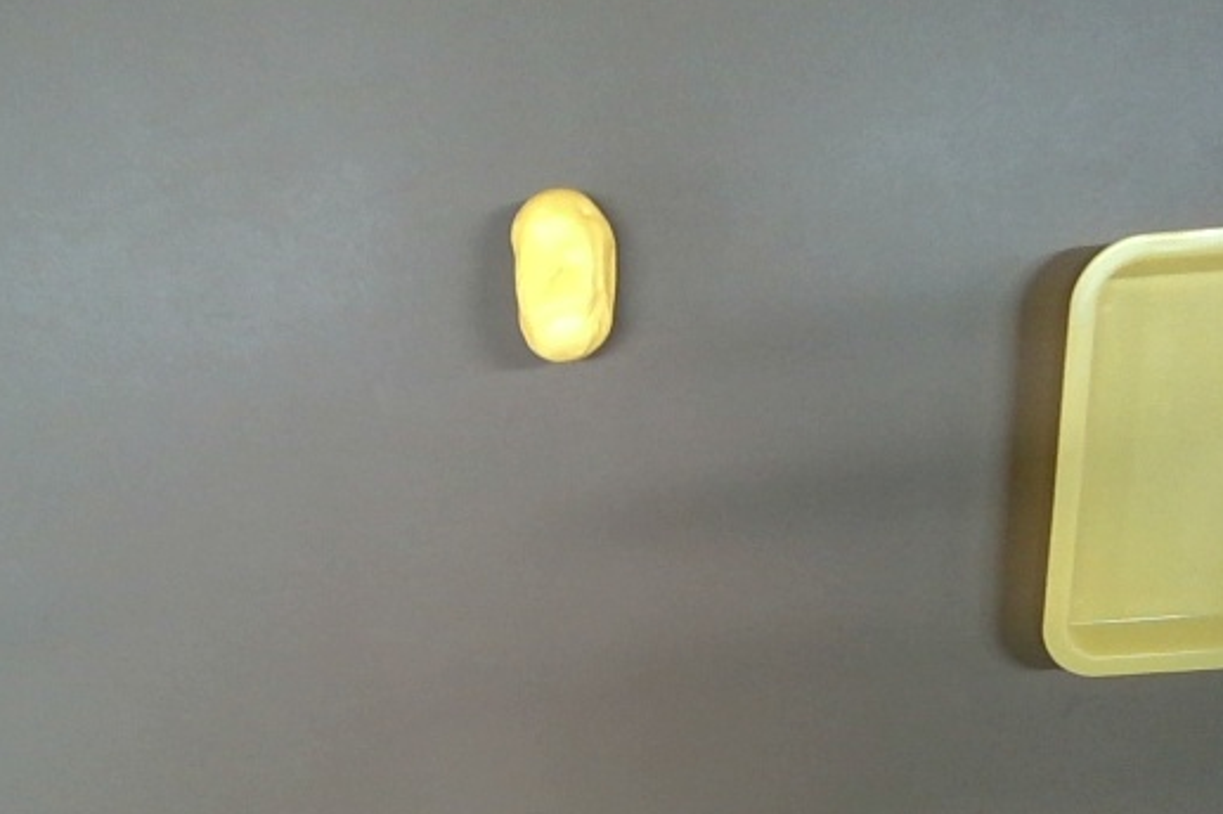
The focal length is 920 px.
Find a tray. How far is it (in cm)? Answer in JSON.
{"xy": [1146, 524], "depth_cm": 55.5}
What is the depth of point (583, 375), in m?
0.544
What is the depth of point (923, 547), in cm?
56.4
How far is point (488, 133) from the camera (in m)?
0.512
